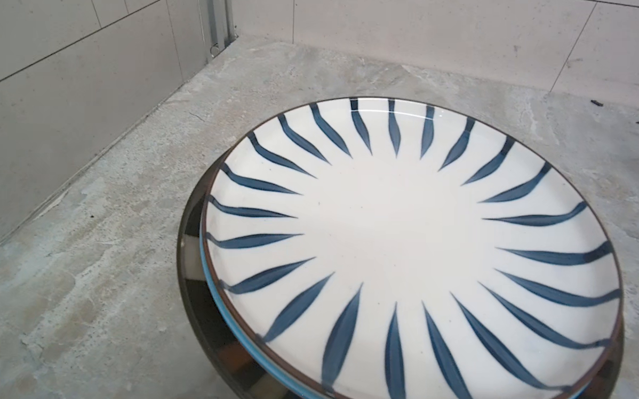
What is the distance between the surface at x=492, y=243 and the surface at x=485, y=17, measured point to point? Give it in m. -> 0.319 m.
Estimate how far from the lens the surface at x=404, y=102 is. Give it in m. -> 0.250 m.
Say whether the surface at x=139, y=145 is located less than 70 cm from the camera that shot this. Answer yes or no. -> Yes.
